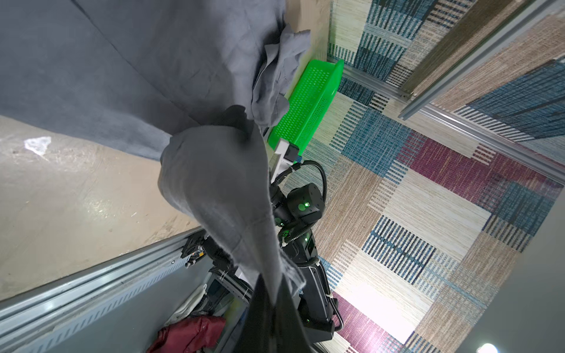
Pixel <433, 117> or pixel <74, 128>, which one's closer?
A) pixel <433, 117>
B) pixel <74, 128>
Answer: B
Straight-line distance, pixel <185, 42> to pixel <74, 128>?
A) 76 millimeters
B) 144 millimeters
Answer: B
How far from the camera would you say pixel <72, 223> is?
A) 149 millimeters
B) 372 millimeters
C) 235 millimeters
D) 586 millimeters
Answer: C
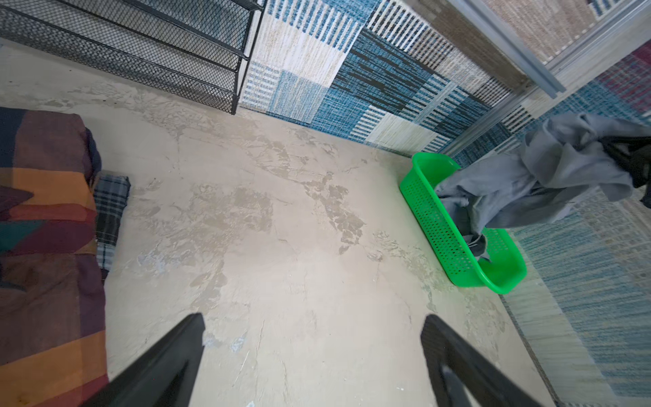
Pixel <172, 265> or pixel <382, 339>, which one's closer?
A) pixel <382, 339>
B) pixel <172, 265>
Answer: B
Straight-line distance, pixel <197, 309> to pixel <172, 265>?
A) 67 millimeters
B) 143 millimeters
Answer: A
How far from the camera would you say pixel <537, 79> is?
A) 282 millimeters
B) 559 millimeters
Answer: B
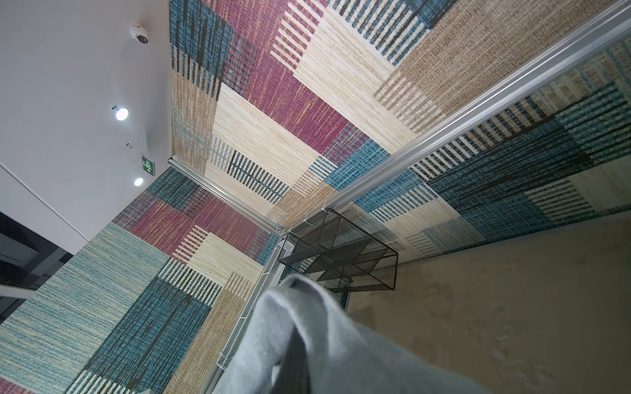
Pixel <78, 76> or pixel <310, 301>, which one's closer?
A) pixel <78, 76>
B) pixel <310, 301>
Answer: B
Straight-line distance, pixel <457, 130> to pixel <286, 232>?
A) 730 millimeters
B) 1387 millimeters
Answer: A
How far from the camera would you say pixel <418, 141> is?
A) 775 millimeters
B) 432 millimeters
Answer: B
